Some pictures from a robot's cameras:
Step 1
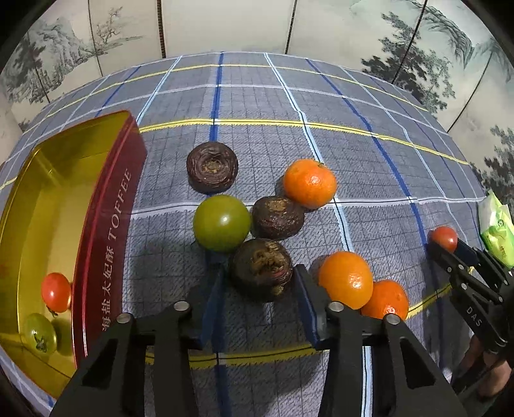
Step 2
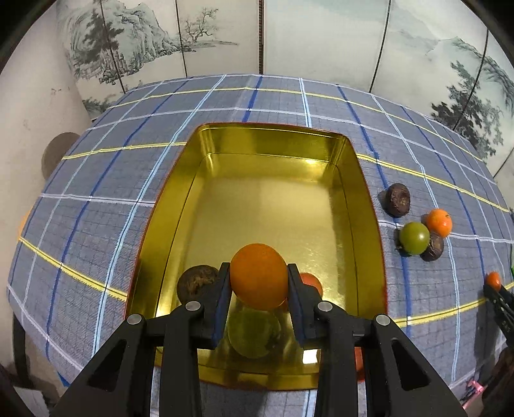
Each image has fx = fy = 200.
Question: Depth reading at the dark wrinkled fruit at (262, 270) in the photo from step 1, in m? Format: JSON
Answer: {"estimate_m": 0.105}

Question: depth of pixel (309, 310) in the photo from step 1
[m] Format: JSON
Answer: {"estimate_m": 0.078}

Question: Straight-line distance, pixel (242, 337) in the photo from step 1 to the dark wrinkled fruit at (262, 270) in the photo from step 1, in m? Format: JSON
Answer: {"estimate_m": 0.048}

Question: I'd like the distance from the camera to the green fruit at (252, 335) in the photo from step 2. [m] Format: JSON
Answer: {"estimate_m": 0.112}

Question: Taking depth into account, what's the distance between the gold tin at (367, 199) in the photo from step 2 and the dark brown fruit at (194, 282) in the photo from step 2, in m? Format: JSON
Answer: {"estimate_m": 0.157}

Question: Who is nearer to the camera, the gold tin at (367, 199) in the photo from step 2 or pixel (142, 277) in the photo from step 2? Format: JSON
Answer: {"estimate": "pixel (142, 277) in the photo from step 2"}

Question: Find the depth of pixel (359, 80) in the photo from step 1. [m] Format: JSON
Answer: {"estimate_m": 0.350}

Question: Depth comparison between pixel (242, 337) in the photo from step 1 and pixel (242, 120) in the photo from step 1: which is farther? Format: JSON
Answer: {"estimate": "pixel (242, 120) in the photo from step 1"}

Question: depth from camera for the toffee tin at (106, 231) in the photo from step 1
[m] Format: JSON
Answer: {"estimate_m": 0.100}

